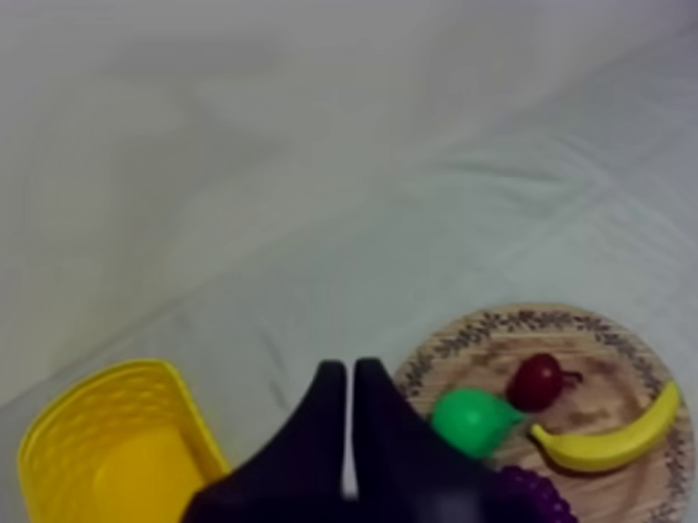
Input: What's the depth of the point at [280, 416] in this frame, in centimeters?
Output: 55.1 cm
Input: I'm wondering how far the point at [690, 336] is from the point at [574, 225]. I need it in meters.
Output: 0.210 m
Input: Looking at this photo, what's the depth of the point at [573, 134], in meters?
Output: 0.777 m
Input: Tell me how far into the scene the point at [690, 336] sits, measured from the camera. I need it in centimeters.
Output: 52.9 cm
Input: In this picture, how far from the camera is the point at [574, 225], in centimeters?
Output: 65.9 cm
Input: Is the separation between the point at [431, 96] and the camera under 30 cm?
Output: no
